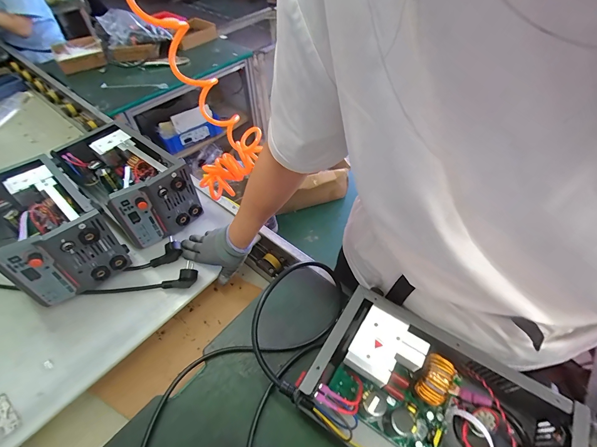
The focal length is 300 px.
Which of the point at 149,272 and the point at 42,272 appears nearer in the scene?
the point at 42,272

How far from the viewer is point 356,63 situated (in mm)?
201

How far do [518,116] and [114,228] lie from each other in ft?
2.22

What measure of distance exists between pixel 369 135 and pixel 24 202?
72.1 cm

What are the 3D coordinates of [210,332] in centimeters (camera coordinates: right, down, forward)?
(-18.6, 22.9, 62.9)

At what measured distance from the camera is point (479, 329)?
1.154 ft

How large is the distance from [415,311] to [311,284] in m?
0.24

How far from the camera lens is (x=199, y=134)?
1487mm

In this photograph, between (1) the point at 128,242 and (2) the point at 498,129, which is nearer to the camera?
(2) the point at 498,129

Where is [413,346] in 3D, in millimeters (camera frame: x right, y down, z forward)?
(147, 157, 381)

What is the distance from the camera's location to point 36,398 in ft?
1.61

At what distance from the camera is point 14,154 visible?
1.08 m

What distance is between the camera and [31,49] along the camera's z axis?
1.47 m

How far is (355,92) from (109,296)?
2.029 ft

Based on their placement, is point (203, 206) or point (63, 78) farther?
point (63, 78)

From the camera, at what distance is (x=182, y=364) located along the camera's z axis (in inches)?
23.20

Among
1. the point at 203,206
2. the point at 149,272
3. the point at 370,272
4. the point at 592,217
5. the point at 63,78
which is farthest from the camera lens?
the point at 63,78

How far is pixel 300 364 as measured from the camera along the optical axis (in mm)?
504

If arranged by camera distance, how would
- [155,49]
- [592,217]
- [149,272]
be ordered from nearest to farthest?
[592,217] < [149,272] < [155,49]

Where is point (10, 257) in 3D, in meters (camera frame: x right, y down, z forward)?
(-0.460, 0.054, 0.478)

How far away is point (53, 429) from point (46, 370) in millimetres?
98

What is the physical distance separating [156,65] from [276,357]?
4.331 feet

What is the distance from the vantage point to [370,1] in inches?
7.04
